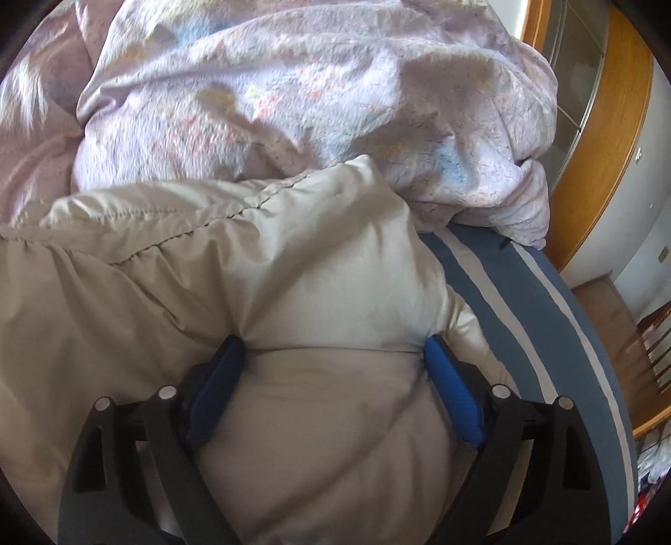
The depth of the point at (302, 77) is 0.128 meters.
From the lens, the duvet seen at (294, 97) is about 0.134 meters away.
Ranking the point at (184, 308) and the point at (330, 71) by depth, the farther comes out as the point at (330, 71).
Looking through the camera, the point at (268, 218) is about 0.108 meters away.
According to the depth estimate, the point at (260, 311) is 0.106 meters from the camera.
